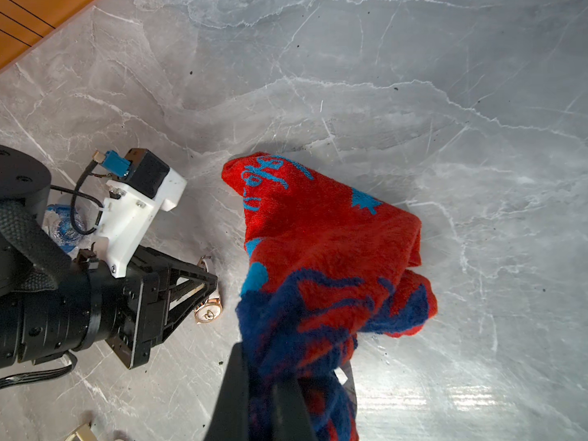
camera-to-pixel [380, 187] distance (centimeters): 26.6
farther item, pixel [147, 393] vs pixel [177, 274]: pixel [147, 393]
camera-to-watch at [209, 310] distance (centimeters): 30.4
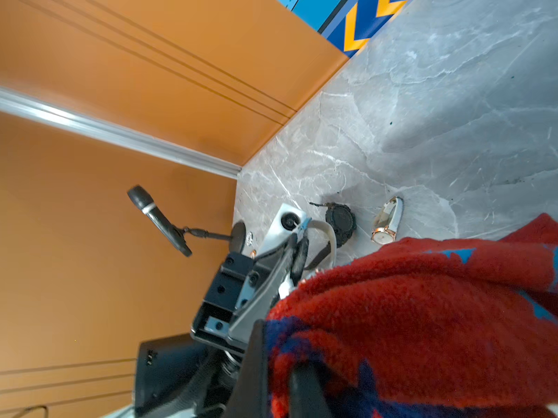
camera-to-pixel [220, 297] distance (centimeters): 19.6
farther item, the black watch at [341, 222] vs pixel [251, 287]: black watch at [341, 222]
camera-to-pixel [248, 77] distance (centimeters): 58.5
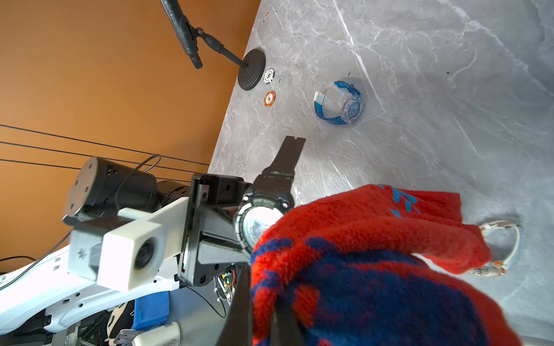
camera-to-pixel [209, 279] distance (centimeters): 19.5
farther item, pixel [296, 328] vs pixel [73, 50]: pixel [73, 50]
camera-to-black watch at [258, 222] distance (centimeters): 14.6
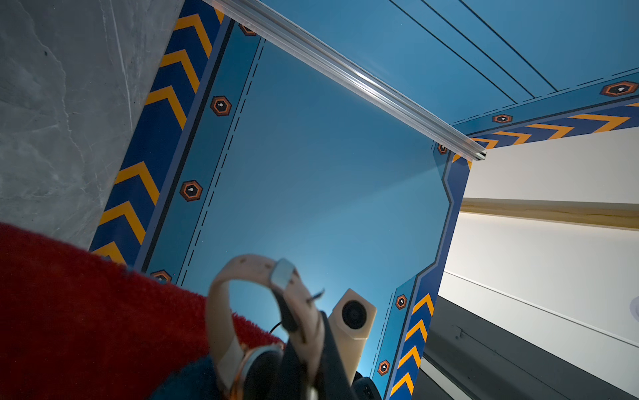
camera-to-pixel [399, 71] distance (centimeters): 57.9
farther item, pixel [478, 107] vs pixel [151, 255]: pixel [478, 107]
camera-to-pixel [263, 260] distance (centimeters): 7.1
